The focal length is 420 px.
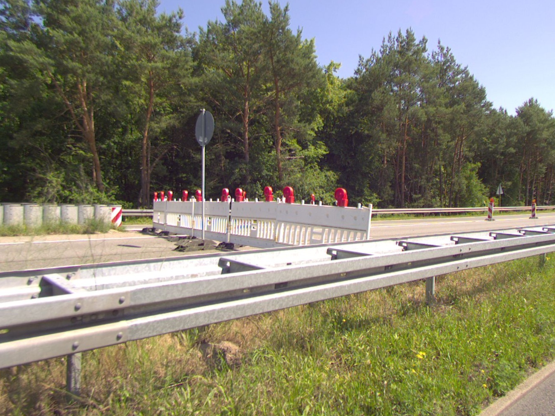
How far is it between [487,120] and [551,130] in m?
19.7

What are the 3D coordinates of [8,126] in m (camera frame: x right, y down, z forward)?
(-17.80, -5.24, 27.89)

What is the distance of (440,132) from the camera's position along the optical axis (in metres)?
39.7

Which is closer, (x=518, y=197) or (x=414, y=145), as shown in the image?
(x=414, y=145)

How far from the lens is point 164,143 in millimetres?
33769

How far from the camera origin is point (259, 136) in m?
32.5

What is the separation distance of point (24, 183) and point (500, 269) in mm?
33246

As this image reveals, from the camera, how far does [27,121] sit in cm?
2814

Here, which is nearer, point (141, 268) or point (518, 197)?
point (141, 268)

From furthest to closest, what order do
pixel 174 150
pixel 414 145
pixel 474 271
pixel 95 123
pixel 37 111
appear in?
pixel 414 145 → pixel 174 150 → pixel 95 123 → pixel 37 111 → pixel 474 271

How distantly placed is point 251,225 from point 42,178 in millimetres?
20617

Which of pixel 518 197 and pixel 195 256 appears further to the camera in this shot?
pixel 518 197

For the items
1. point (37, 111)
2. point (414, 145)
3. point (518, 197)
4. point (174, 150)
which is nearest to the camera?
point (37, 111)

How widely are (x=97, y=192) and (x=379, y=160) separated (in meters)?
26.1

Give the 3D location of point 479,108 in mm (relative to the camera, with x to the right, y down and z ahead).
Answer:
(20405, -9754, 41916)

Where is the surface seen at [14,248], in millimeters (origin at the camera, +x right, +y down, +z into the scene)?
(-5583, 833, 8954)

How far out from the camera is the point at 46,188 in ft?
80.1

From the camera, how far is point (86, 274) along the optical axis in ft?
19.7

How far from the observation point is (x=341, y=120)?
125 feet

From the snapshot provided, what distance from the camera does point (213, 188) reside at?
31500 mm

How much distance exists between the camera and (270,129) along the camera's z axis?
35.8 meters

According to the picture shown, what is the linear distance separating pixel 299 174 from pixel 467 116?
2024 cm

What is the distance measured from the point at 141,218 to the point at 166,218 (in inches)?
377
